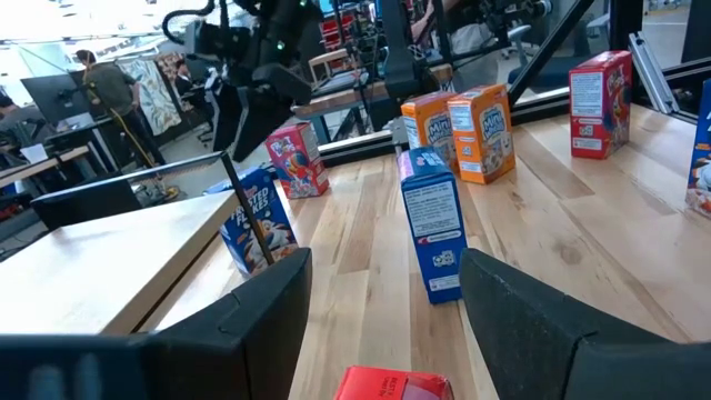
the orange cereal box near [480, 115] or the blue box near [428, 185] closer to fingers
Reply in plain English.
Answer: The closer one is the blue box.
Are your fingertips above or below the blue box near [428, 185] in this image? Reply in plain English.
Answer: The fingertips appear below the blue box near [428, 185] in the image.
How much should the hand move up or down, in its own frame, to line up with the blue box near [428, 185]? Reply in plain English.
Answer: It's 2.5 cm down in the gripper's frame.
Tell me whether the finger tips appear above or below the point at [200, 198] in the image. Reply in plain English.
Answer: The finger tips appear below the point at [200, 198] in the image.
